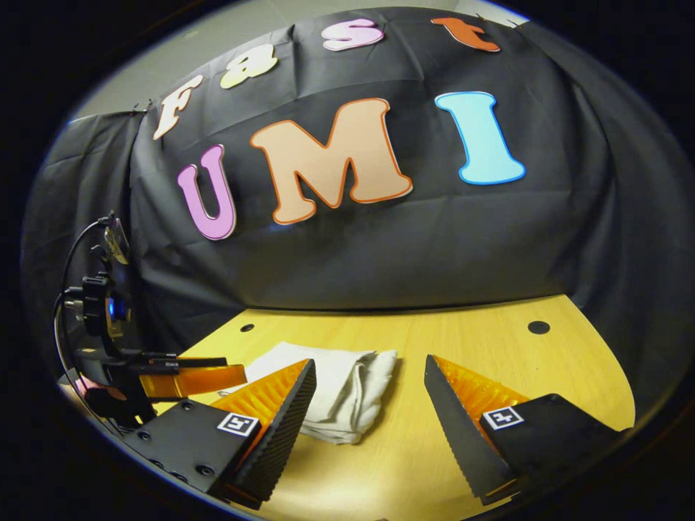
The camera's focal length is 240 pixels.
The black cloth wall seen at (375, 245) lies at roughly 580 millimetres from the camera.
Ranking the surface at (344, 113) and the surface at (262, 420) by depth, the farther comes out as the surface at (344, 113).
Of the surface at (497, 293) and the surface at (196, 321), the one sitting further away is the surface at (196, 321).
The surface at (483, 179) and the surface at (253, 359) differ in depth, and the closer of them is the surface at (483, 179).
The surface at (389, 386) lies at roughly 385 millimetres from the camera.
